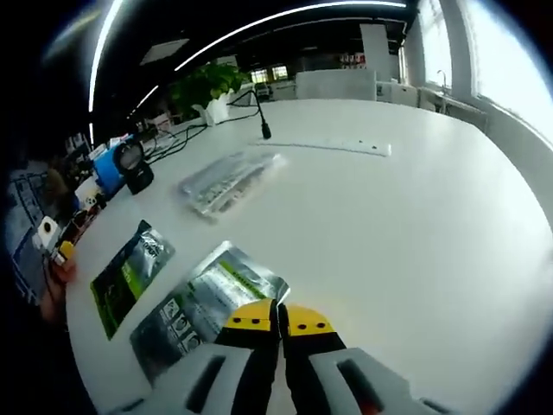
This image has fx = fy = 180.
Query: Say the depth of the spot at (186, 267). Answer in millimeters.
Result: 162 mm.
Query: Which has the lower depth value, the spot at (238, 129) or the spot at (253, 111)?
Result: The spot at (238, 129).
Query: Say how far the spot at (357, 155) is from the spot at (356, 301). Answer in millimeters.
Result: 230 mm.
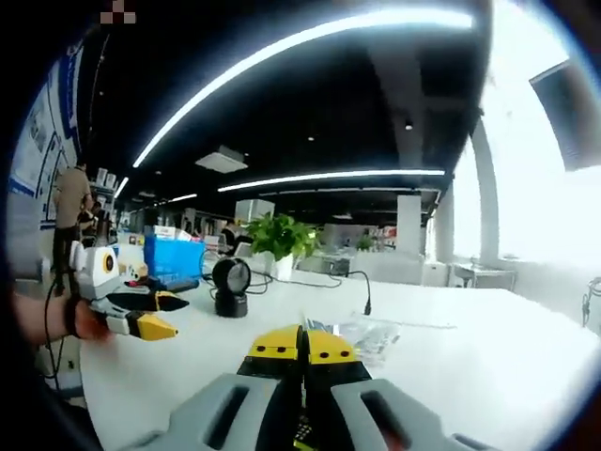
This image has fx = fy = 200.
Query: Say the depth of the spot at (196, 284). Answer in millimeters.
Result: 565 mm.
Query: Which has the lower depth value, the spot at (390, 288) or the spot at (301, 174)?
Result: The spot at (390, 288).
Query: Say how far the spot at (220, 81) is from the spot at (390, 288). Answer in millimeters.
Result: 2441 mm.
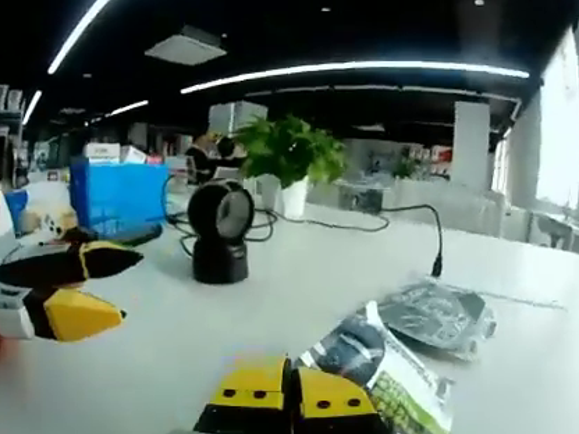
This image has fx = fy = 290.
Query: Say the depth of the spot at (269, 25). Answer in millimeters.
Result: 3058 mm.
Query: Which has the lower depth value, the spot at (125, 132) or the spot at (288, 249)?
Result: The spot at (288, 249).
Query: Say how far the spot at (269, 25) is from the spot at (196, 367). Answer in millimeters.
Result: 3769 mm.
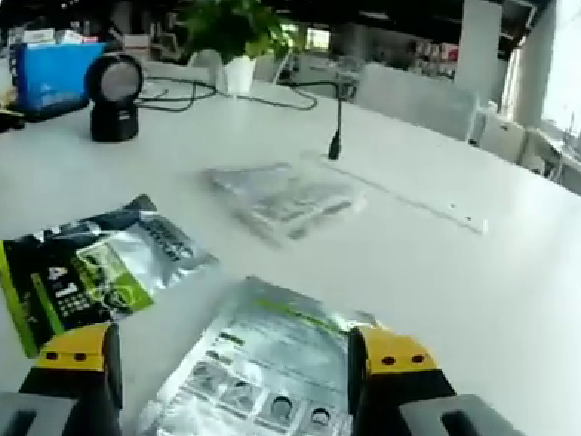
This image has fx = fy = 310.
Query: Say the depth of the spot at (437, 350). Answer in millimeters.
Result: 195 mm.
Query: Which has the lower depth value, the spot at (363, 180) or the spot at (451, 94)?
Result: The spot at (363, 180).
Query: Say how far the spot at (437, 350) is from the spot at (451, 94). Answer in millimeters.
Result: 962 mm.
